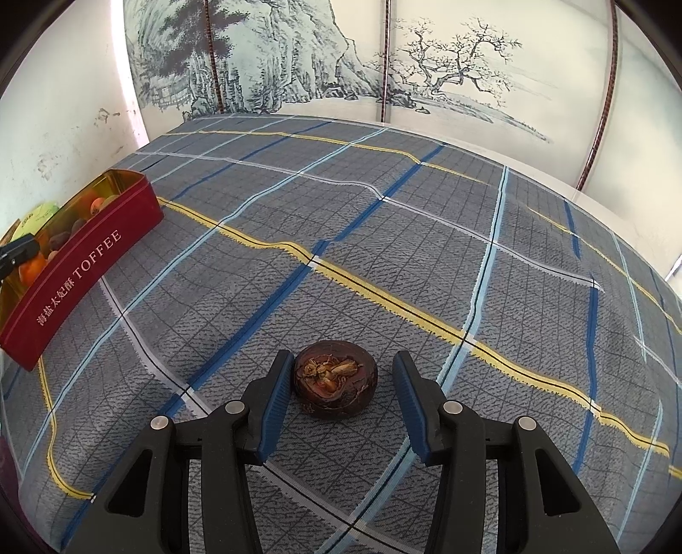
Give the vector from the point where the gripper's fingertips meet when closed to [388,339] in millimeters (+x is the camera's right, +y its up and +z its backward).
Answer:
(23, 10, -4)

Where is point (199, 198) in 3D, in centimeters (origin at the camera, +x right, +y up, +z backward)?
(-14.9, 9.4, -23.5)

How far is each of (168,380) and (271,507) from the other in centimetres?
8.5

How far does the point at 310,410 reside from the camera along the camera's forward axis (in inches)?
4.01

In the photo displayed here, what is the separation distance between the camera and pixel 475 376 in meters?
0.119

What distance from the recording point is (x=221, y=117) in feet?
1.698

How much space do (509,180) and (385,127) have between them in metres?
0.225

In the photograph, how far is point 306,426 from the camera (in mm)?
106

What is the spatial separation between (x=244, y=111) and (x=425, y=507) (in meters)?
0.853

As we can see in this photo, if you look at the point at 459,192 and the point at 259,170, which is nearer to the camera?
the point at 459,192

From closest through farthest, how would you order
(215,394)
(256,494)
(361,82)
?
(256,494) → (215,394) → (361,82)

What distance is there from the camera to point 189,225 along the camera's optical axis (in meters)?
0.204

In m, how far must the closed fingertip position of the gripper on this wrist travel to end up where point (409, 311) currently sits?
0.047

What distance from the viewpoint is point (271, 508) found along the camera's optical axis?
0.261 feet

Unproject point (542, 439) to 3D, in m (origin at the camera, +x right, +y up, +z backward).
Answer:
(0.060, -0.045, -0.051)

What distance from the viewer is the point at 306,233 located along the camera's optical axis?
0.189 metres

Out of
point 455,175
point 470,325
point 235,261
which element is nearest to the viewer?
point 470,325

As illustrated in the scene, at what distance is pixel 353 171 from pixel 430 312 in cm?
18.3

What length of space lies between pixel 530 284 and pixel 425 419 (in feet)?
0.496

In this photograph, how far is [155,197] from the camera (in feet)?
0.650

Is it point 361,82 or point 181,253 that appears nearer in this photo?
point 181,253

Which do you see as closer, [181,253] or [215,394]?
[215,394]

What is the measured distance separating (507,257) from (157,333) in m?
0.256

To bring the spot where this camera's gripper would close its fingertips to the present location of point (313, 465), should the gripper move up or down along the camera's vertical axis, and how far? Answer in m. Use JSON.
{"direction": "down", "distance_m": 0.040}

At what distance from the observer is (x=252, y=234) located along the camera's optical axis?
0.191 metres

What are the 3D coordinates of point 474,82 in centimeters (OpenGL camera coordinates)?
(26.9, 41.8, -35.7)

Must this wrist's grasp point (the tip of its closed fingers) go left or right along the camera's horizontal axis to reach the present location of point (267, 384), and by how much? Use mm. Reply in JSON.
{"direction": "left", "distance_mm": 28}
